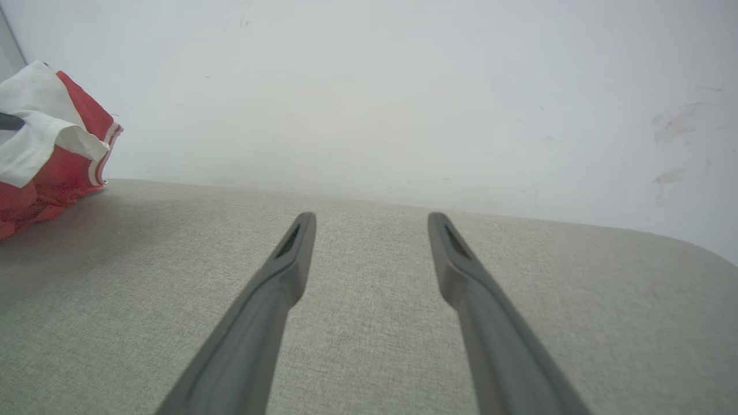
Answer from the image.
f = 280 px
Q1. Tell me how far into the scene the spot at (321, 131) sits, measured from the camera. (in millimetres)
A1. ~555 millimetres

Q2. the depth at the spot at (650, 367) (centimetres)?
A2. ~18.6 centimetres

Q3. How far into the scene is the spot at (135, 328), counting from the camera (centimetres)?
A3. ~21.1 centimetres

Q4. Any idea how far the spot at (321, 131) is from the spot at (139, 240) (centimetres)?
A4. ~34.9 centimetres

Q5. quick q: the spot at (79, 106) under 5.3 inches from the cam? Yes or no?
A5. no

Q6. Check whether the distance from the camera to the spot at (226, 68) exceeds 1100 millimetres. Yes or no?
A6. no

